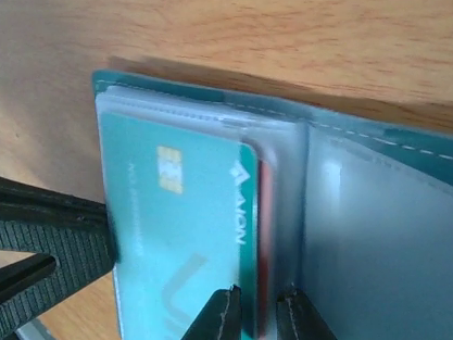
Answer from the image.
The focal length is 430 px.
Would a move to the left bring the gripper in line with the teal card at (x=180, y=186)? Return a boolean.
True
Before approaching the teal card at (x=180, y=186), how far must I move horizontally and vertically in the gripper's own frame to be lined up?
It's 1.8 centimeters to the left and 2.4 centimeters up in the gripper's frame.
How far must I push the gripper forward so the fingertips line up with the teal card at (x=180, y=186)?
1.5 centimeters from the fingertips.
